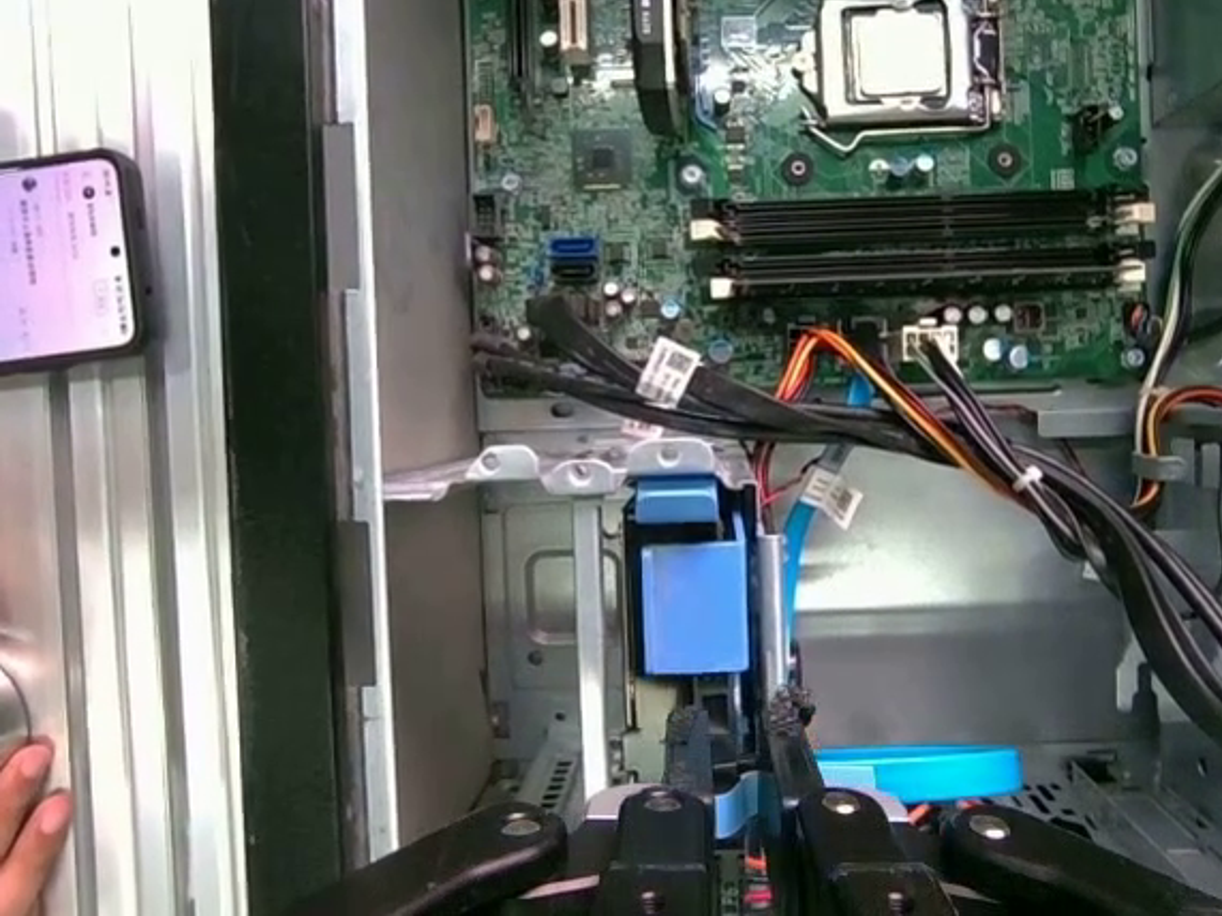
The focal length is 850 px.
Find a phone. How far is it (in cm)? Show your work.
Location: (73, 208)
Opposite edges: (70, 155), (74, 363)
Apparent size = sqrt((74 - 70)^2 + (363 - 155)^2) = 208 px
Real size: about 8.0 cm
Distance = focal length * real size / apparent size = 850 * 8.0 / 208 = 32.7 cm
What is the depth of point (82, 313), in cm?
32.3
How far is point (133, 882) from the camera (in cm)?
34.1
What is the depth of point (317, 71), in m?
0.158
